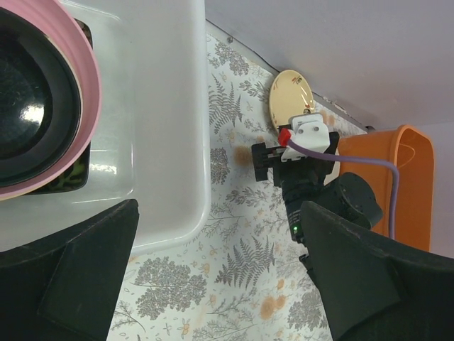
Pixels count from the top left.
How much further along its pointing direction must the tool tip go to reach the level of the pink round plate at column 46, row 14, in cm?

18.5

Lateral shift needed to align the end effector with the pink round plate, in cm?

left 15.8

